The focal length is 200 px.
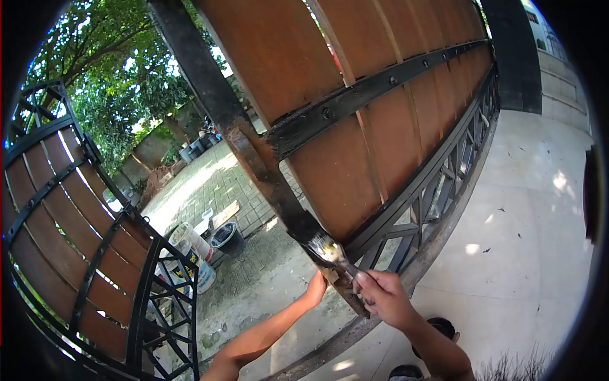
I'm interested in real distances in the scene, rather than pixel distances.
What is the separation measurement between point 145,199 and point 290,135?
33.910ft

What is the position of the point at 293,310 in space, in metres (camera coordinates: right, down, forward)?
(-0.019, 0.270, 0.400)

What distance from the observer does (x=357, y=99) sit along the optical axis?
263 mm

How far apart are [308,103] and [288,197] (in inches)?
5.28

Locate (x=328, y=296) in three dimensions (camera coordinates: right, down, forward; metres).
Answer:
(0.118, 0.437, 0.757)

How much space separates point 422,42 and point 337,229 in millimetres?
519

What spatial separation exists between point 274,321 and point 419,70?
2.175 feet

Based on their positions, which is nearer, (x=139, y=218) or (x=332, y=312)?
(x=332, y=312)

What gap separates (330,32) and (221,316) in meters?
1.370

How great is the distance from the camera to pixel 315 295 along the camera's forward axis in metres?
0.410

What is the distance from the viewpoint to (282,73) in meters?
0.217

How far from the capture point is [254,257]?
1.342 meters

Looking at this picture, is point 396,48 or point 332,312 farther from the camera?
point 332,312

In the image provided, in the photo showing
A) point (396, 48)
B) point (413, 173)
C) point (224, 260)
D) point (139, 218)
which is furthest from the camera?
point (224, 260)

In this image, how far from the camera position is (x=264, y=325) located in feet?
1.178

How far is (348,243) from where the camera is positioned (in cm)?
40.3

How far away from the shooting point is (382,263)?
74.7 centimetres

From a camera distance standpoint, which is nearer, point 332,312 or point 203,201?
point 332,312

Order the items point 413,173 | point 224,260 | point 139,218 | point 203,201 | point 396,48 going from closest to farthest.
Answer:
point 396,48
point 413,173
point 139,218
point 224,260
point 203,201

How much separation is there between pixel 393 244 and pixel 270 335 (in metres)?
0.683

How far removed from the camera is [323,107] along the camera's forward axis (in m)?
0.243

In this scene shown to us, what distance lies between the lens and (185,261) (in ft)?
3.794

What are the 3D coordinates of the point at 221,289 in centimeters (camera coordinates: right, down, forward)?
(-57.6, 68.5, 121.5)
